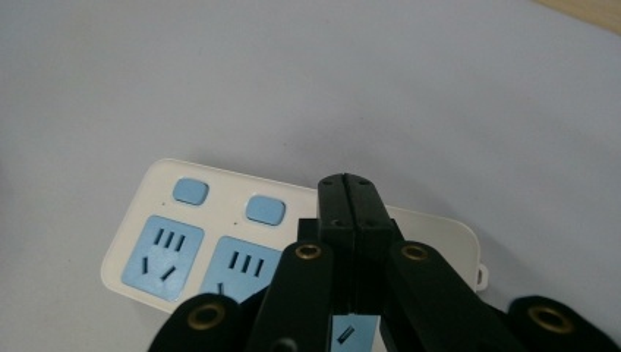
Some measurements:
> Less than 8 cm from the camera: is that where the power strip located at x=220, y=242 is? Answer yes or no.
No
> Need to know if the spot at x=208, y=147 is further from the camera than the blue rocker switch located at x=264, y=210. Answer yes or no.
Yes
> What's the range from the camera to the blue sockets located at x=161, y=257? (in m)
Close to 0.150 m.
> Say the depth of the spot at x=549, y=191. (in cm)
Looks like 15.2 cm.
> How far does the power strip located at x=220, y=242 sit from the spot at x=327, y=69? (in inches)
approx 5.1 in
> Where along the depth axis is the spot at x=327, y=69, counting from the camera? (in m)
It's about 0.208 m away.
